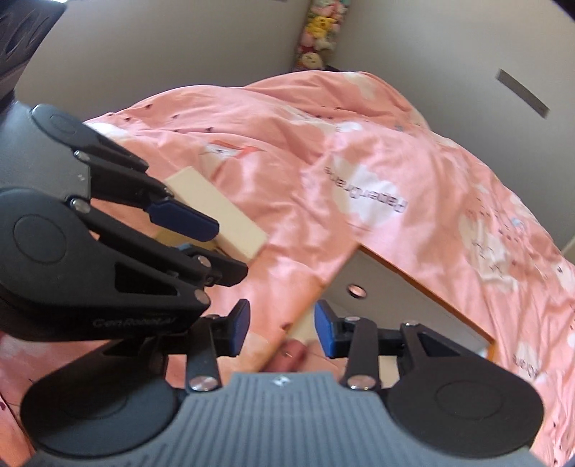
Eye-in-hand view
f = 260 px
Tell me the distance from the viewpoint to point (279, 183).
[A] 43 cm
[B] 20 cm
[C] 4 cm
[D] 9 cm
=> A
From where the camera sits, does point (427, 72) lie nearer than point (483, 213)?
[A] No
[B] Yes
=> A
Estimate the camera's range to point (353, 393).
[A] 5 cm
[B] 3 cm
[C] 1 cm
=> A
From point (497, 166), how far is point (353, 393)?
[A] 593 cm
[B] 321 cm
[C] 174 cm
=> C
